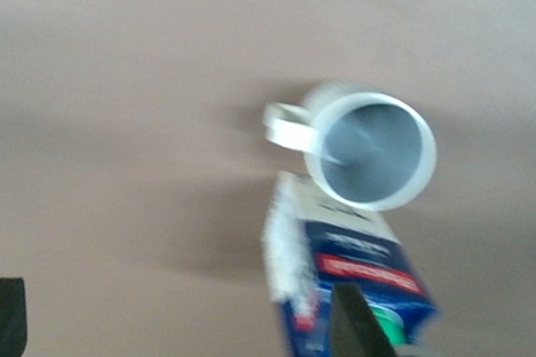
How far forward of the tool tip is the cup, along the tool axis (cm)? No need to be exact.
29 centimetres
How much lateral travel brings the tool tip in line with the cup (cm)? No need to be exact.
15 centimetres right
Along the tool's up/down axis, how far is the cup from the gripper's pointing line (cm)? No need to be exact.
1 centimetre up
